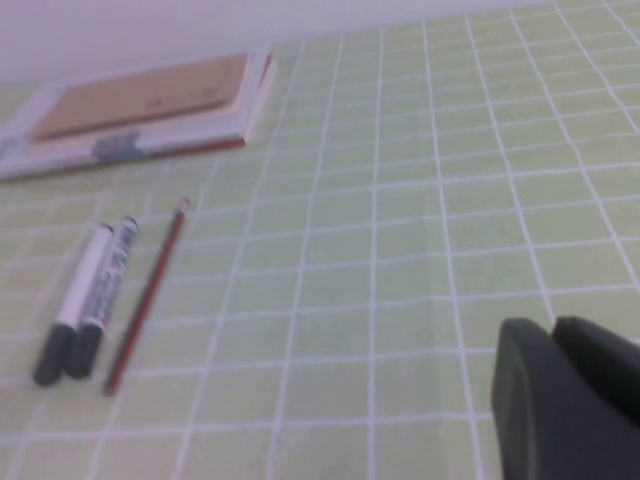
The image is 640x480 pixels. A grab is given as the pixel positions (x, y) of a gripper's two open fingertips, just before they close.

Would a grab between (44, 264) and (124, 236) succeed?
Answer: No

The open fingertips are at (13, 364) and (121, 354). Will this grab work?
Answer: No

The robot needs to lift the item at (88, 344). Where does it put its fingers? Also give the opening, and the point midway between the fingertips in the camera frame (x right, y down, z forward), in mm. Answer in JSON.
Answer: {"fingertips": [[39, 317], [154, 273]], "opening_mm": 80, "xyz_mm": [-146, 33, 416]}

